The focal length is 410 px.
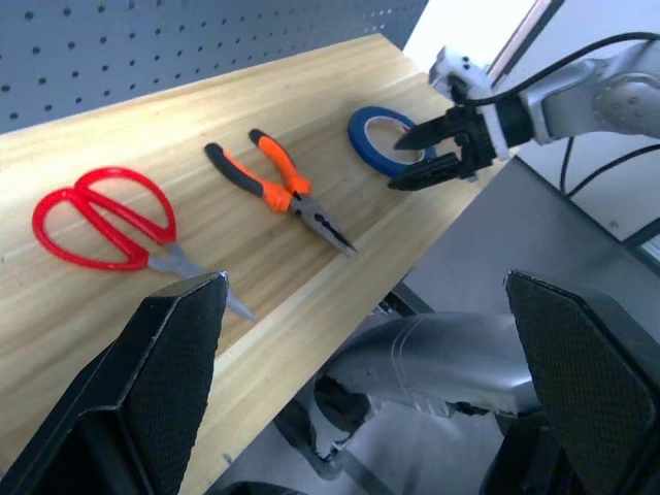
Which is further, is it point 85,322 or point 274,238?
point 274,238

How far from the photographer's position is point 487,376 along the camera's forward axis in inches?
13.79

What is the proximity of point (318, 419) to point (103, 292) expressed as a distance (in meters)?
0.460

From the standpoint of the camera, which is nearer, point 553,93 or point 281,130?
point 553,93

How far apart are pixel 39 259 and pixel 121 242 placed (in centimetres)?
4.9

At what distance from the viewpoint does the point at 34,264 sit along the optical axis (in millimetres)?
260

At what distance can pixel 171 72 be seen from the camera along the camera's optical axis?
1.254ft

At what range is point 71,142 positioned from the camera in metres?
0.322

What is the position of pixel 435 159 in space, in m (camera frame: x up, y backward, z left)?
(0.090, -0.403, -0.107)

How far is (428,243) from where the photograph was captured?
412 mm

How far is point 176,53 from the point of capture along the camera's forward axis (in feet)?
1.218

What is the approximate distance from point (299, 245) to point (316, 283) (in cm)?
3.7

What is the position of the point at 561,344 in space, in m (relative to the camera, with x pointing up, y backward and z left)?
(-0.019, -0.080, -0.046)

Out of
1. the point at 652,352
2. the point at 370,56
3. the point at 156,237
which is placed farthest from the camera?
the point at 370,56

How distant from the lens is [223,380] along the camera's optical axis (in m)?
0.267

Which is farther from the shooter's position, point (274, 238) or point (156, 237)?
point (274, 238)

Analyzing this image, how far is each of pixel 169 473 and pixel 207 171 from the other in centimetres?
31.5

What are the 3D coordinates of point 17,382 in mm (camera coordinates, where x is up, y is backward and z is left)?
(-73, -224, 172)

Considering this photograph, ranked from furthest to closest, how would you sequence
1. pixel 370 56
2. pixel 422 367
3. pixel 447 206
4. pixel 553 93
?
pixel 370 56 > pixel 447 206 > pixel 422 367 > pixel 553 93

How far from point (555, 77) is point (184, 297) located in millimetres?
381

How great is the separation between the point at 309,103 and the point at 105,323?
0.325 m

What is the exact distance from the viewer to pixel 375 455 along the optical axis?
3.170 ft

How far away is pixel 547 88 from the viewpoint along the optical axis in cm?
34.7
